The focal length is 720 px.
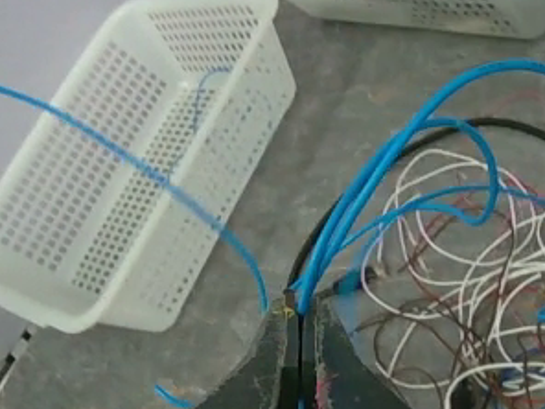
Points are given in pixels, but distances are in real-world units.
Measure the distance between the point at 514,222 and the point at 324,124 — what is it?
0.233 meters

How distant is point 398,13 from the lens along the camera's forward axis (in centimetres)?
63.6

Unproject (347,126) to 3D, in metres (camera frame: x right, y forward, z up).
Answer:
(0.069, 0.655, 0.071)

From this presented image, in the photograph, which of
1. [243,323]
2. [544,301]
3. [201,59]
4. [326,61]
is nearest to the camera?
[544,301]

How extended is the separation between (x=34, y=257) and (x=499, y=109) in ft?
1.604

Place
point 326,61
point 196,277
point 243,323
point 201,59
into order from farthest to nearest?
1. point 201,59
2. point 326,61
3. point 196,277
4. point 243,323

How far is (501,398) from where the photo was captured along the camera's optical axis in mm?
436

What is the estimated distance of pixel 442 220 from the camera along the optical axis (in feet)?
1.766

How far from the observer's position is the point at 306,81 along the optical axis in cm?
72.2

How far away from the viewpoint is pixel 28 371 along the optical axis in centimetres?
73.7

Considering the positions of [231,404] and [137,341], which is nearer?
[231,404]

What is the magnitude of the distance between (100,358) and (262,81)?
29.8cm

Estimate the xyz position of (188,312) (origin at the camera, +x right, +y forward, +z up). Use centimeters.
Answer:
(-7.4, 64.7, -9.6)

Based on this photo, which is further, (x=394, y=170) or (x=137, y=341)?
(x=137, y=341)

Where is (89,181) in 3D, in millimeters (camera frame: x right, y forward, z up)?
(-198, 794, 25)

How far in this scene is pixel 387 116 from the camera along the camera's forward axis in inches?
24.82

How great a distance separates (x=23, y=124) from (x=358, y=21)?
376mm

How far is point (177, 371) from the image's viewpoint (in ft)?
2.025

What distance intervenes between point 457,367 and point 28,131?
54.6 centimetres

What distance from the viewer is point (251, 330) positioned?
0.593m

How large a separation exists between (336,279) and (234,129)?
163 millimetres

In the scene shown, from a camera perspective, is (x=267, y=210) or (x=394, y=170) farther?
(x=267, y=210)

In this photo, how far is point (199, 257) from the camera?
64.6cm
